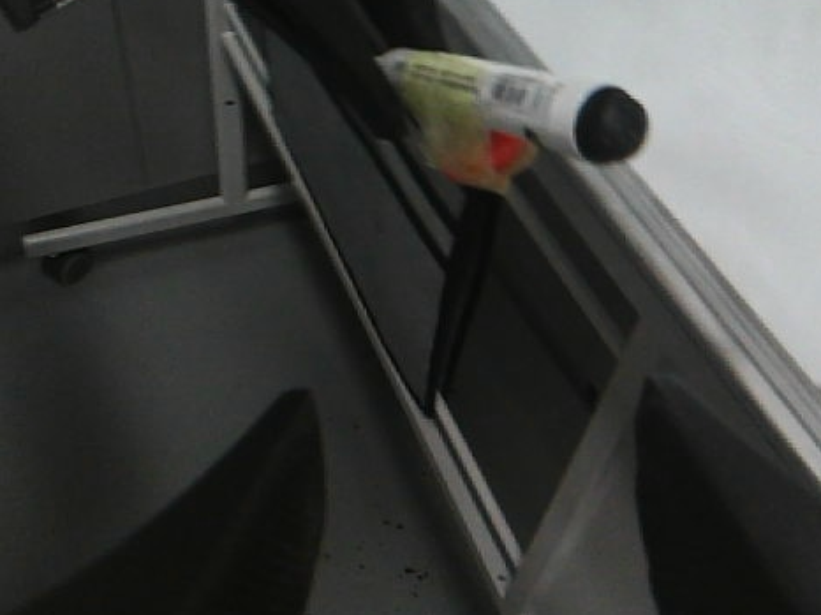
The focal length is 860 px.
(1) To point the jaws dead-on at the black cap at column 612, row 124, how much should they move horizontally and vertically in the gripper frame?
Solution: Right: 2.8 centimeters, then up: 2.4 centimeters.
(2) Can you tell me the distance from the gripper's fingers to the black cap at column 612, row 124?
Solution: Approximately 8.7 centimeters.
